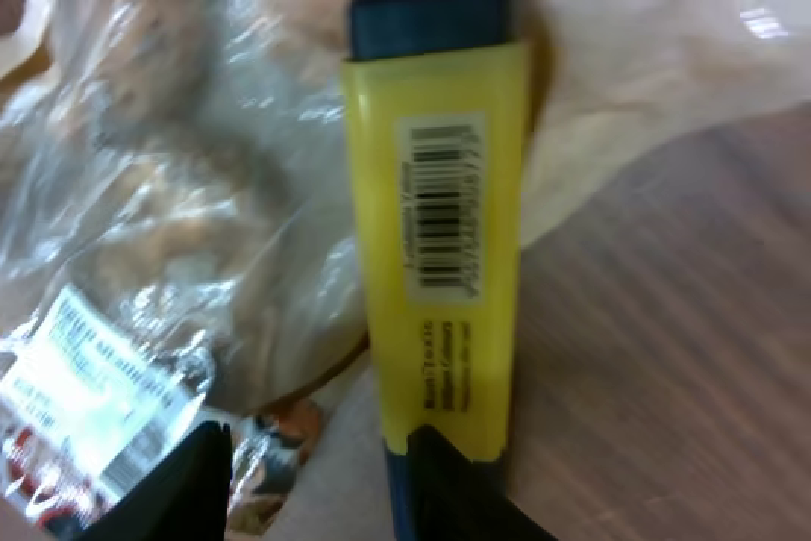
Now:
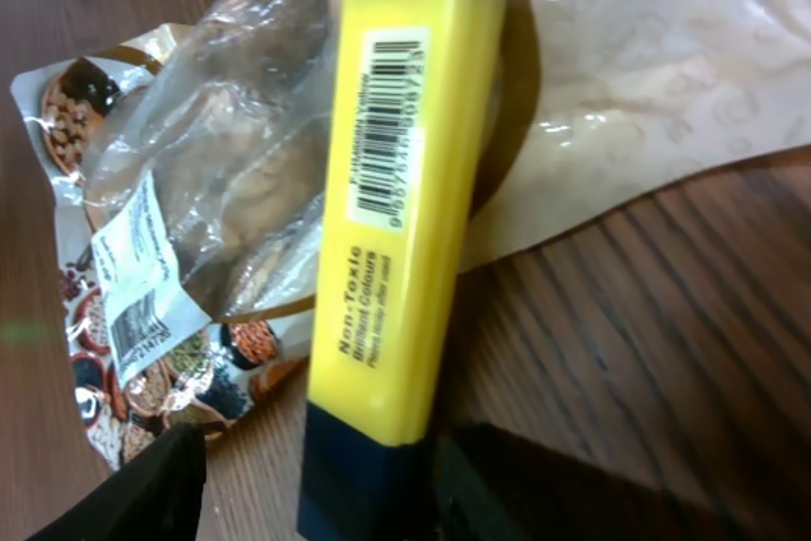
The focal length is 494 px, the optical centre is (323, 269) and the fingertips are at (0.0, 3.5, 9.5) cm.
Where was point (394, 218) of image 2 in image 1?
[470, 289]
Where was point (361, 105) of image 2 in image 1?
[406, 193]
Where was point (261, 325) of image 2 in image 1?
[302, 402]
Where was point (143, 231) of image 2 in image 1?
[93, 358]
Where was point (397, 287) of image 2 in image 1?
[483, 342]
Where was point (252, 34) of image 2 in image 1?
[152, 82]
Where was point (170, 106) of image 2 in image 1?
[58, 198]
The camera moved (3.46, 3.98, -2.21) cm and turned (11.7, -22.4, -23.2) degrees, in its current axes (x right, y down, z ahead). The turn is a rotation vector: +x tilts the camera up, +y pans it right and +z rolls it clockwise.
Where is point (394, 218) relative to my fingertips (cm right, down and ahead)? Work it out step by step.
Match in image 1: (470, 289)
Lens distortion: small
Without the rotation = (470, 289) rotated by (-11.7, 22.4, 23.2) degrees = (680, 527)
Disparity in y = 527 − 218 = 309 px
Pixels from centre = 527 − 269 = 258 px
Depth = (focal length × move down − pixels from centre × move ahead) / disparity = (494 × 3.98 − 258 × (-2.21)) / 309 = (1966.12 − (-570.18)) / 309 = 2536.3 / 309 = 8.2 cm
Right of the camera = (x − centre x) × depth / focal length = (394 − 323) × 8.2 / 494 = 1.2 cm
Down from the camera = (y − centre y) × depth / focal length = (218 − 269) × 8.2 / 494 = -0.8 cm
Offset = (right, down, depth) − fingertips = (1.2, -0.8, 8.2) − (0.0, 3.5, 9.5) = (1.2, -4.3, -1.3) cm
Between the fingers? no
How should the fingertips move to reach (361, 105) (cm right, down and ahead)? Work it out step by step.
Match in image 1: (406, 193)
Lens distortion: small
Without the rotation = (406, 193) rotated by (-11.7, 22.4, 23.2) degrees = (632, 378)
Disparity in y = 378 − 105 = 273 px
Pixels from centre = 378 − 269 = 109 px
Depth = (focal length × move down − pixels from centre × move ahead) / disparity = (494 × 3.98 − 109 × (-2.21)) / 273 = (1966.12 − (-240.89)) / 273 = 2207.01 / 273 = 8.1 cm
Right of the camera = (x − centre x) × depth / focal length = (361 − 323) × 8.1 / 494 = 0.6 cm
Down from the camera = (y − centre y) × depth / focal length = (105 − 269) × 8.1 / 494 = -2.7 cm
Offset = (right, down, depth) − fingertips = (0.6, -2.7, 8.1) − (0.0, 3.5, 9.5) = (0.6, -6.2, -1.4) cm
Between the fingers? no
